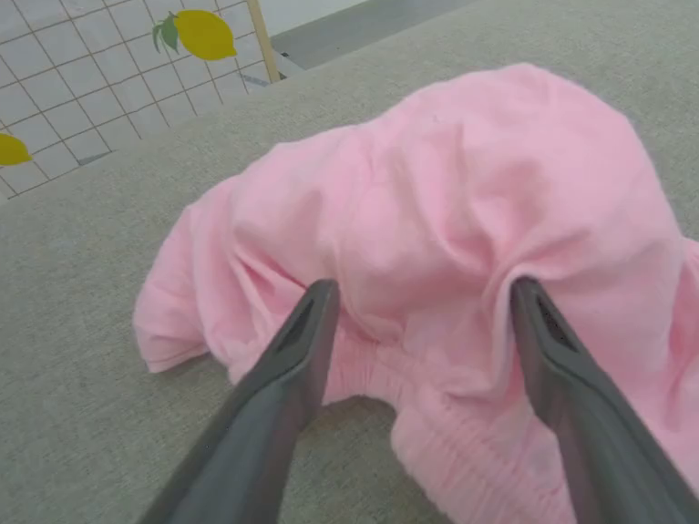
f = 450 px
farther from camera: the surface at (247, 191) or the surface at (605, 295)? surface at (247, 191)
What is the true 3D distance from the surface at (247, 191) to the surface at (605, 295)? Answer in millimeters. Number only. 108
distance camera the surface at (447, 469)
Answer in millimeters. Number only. 111
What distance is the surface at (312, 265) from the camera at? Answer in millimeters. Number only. 131
